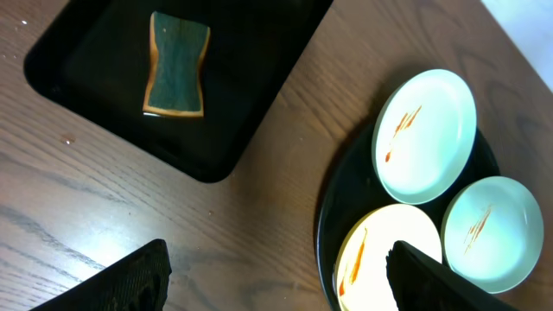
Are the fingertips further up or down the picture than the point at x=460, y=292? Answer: Up.
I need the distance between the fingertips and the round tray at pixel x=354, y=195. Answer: 301 mm.
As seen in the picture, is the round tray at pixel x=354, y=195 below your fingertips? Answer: No.
